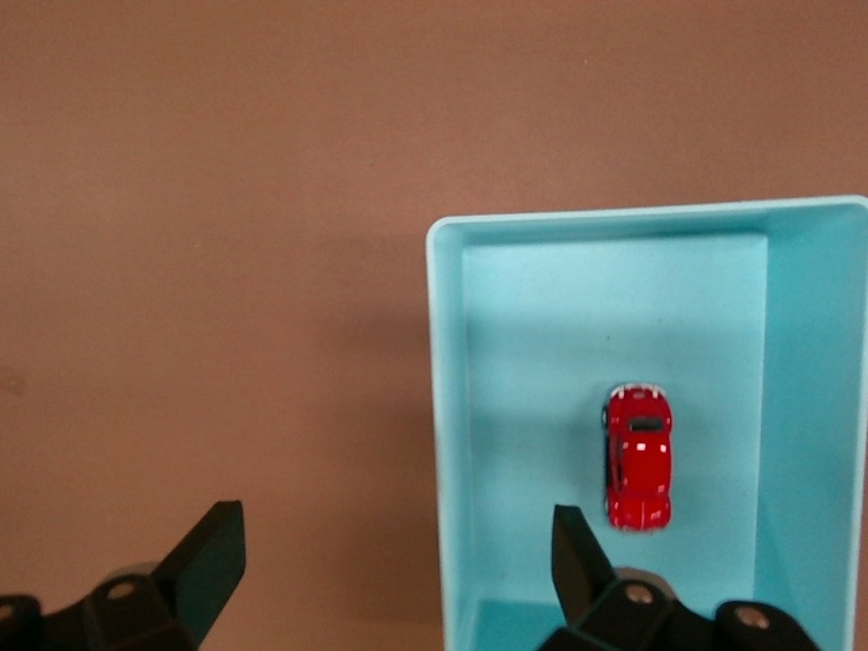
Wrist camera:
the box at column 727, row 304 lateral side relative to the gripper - Right
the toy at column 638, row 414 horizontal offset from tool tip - 6 inches to the right
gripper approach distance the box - 9 inches
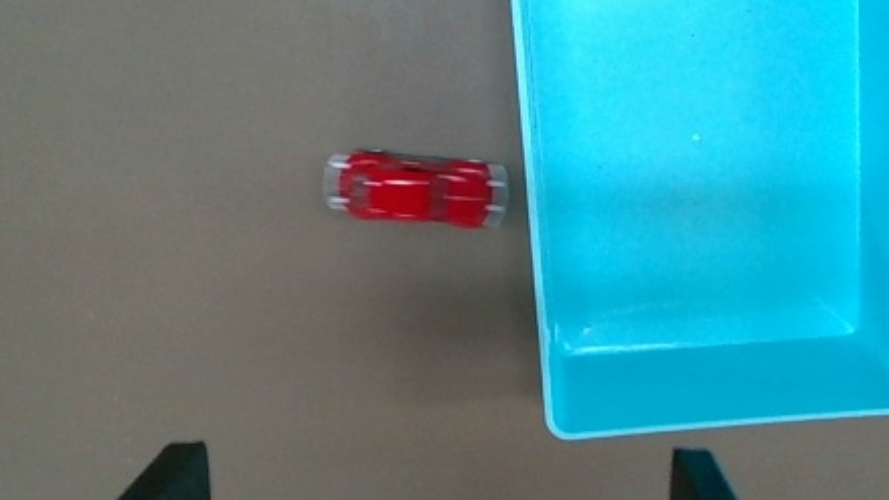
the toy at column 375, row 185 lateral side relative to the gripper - Left
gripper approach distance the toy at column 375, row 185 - 13 inches
